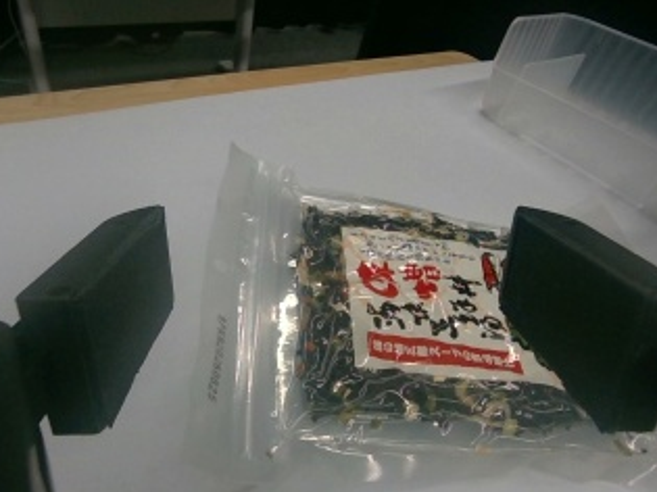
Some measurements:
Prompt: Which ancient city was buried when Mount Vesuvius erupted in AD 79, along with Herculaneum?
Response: Pompeii was buried along with Herculaneum.

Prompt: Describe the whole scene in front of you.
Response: A clear resealable packet with dark, flaky contents and a label printed in red and black Japanese writing lies on a white surface between my two dark gripper fingers. A translucent plastic container sits behind it to the right. The background beyond the table's wooden edge is dark.

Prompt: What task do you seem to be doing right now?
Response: Picking up a packet

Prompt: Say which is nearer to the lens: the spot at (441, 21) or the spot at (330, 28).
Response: spot at (441, 21)

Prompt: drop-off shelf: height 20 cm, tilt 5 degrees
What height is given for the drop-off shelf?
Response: 20 cm

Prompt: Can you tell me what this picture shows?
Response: It shows two dark gripper fingers on either side of a clear plastic packet with dark contents, lying on a white surface.

